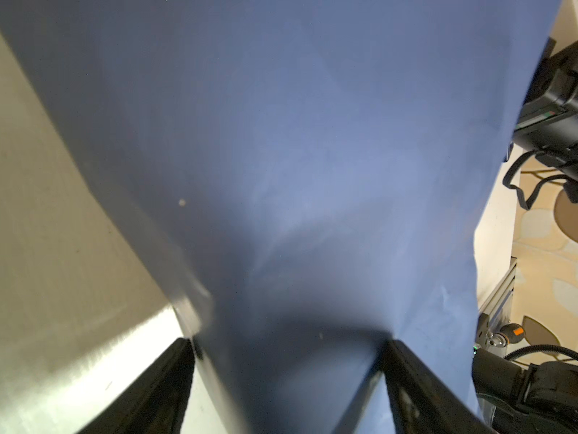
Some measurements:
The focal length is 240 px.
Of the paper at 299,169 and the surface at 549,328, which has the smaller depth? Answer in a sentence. The paper at 299,169 is nearer.
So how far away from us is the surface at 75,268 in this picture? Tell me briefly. Maybe 90 millimeters.
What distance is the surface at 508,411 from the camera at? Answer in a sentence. It's 321 millimeters away.
